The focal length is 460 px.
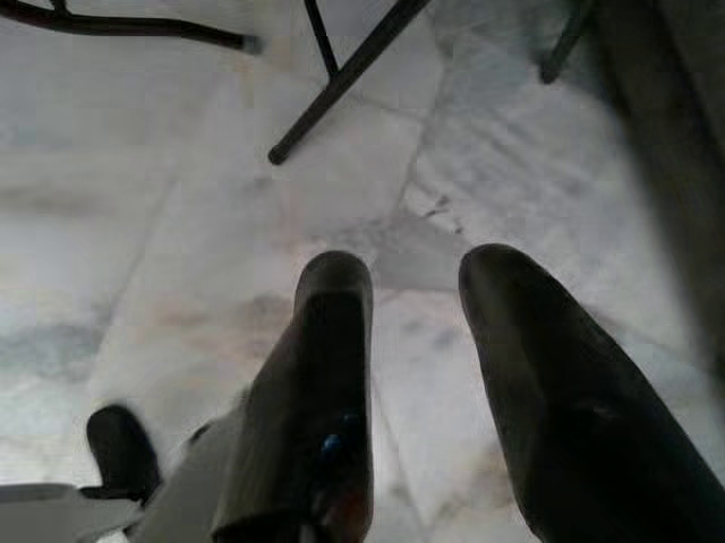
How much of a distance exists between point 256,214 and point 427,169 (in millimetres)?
248

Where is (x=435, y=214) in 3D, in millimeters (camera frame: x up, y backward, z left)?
(74, -638, -100)

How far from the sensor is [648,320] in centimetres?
65.9

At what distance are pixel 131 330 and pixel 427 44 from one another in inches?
22.28

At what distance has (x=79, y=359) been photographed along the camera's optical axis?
579 millimetres

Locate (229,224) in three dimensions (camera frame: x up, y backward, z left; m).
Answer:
(0.057, -0.604, 0.176)

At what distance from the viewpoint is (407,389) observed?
599 mm

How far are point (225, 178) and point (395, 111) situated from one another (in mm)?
252

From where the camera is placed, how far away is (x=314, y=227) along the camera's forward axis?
63.2 cm

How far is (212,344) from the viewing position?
591mm

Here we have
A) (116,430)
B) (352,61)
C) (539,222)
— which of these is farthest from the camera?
(539,222)

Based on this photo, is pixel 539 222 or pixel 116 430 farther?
pixel 539 222

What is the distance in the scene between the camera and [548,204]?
67.1cm

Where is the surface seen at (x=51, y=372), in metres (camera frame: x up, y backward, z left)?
(-0.132, -0.576, 0.392)

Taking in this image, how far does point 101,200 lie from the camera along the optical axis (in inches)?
23.71

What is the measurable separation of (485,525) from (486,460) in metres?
0.079

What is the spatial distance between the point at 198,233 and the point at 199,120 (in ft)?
0.529

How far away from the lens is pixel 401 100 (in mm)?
649

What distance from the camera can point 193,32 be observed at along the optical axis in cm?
61.6

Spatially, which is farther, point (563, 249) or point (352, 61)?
point (563, 249)

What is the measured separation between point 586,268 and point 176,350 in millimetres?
578

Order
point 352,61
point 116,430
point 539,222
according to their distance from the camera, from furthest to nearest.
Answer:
point 539,222 → point 116,430 → point 352,61

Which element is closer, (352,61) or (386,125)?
(352,61)
